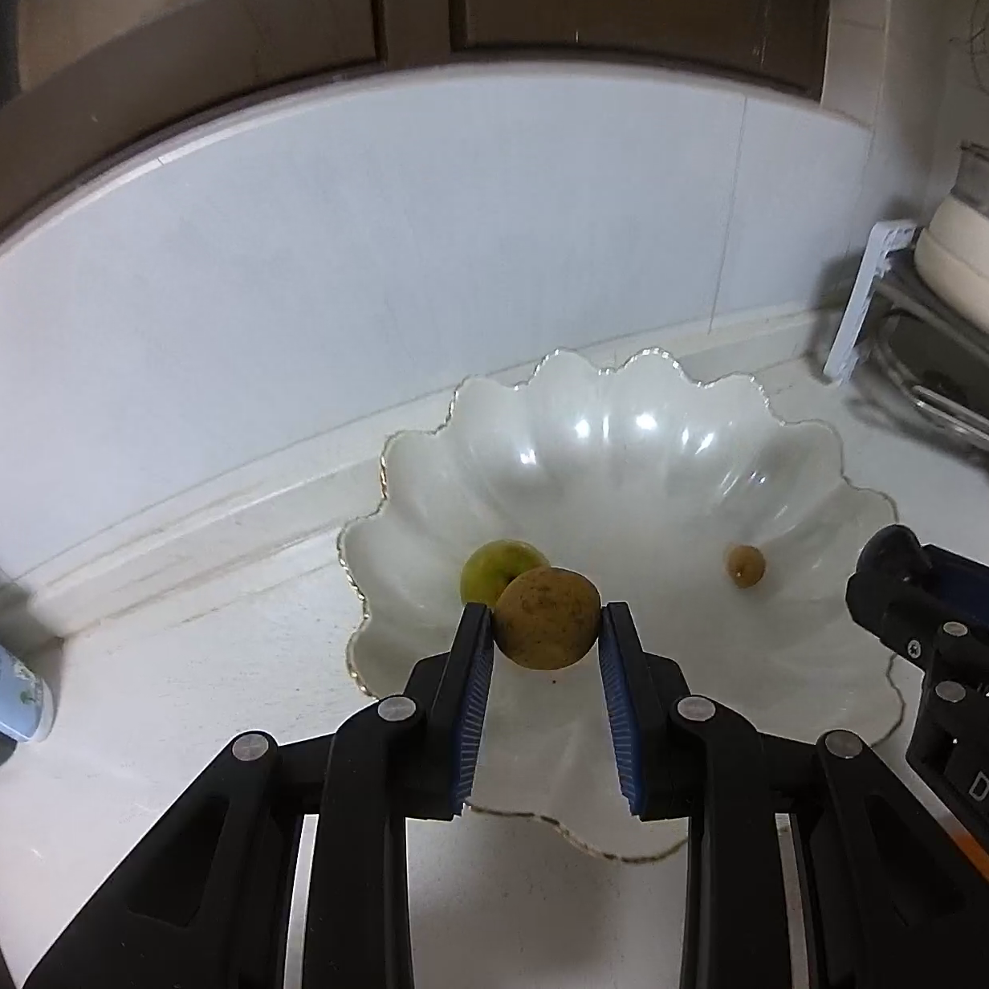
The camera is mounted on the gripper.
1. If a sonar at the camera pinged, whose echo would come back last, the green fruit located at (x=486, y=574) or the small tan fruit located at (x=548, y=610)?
the green fruit
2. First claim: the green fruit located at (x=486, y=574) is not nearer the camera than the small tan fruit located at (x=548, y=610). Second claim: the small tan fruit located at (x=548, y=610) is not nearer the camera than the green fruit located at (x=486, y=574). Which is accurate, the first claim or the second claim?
the first claim
